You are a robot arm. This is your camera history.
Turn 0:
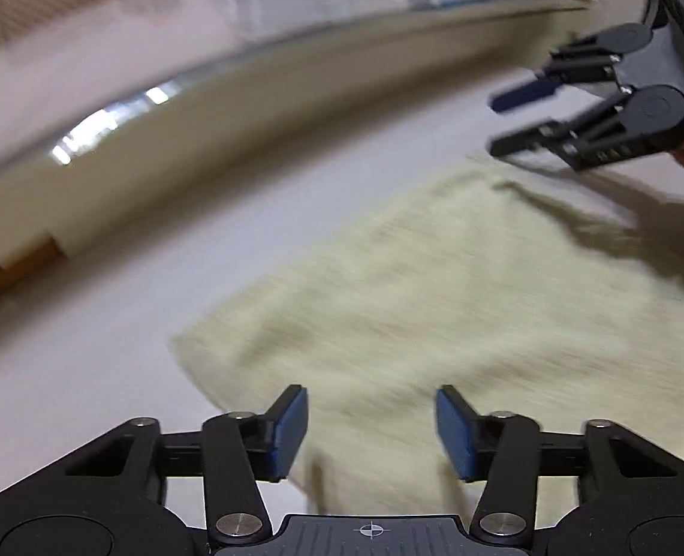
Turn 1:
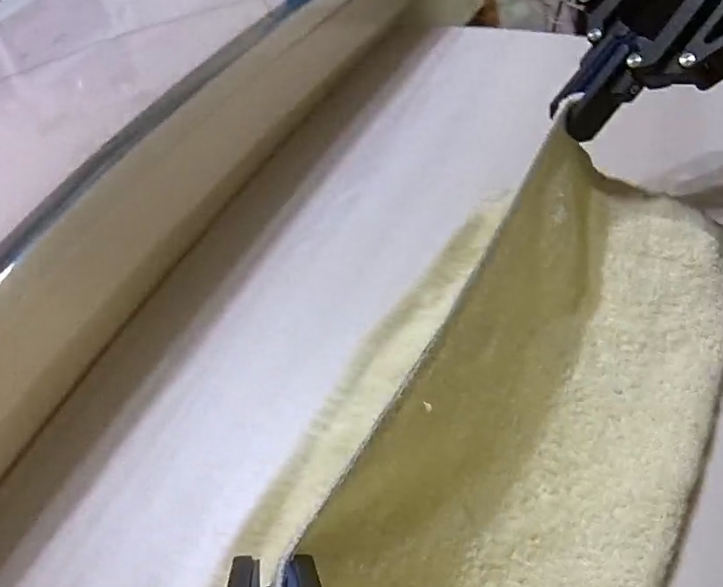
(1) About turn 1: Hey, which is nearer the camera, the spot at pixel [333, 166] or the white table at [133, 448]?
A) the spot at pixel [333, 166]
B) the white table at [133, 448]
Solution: B)
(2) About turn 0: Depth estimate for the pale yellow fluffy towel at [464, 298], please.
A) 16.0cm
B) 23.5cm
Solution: B)
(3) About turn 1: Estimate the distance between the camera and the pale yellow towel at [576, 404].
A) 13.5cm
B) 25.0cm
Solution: B)
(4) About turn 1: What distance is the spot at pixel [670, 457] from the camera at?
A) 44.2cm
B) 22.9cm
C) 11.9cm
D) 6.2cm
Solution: B)
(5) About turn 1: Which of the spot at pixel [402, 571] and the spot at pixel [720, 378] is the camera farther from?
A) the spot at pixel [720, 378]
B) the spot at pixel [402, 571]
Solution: A)
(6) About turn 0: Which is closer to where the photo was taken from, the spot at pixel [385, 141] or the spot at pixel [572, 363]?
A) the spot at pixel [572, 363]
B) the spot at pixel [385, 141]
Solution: A)
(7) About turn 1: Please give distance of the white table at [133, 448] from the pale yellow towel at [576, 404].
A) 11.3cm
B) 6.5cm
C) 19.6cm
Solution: C)
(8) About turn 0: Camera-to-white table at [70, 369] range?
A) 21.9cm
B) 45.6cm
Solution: A)
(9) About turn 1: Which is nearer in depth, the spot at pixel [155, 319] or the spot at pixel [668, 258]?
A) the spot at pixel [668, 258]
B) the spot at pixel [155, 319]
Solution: A)
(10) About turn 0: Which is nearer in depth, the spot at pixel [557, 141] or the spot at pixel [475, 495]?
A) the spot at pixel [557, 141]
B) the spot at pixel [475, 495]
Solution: B)
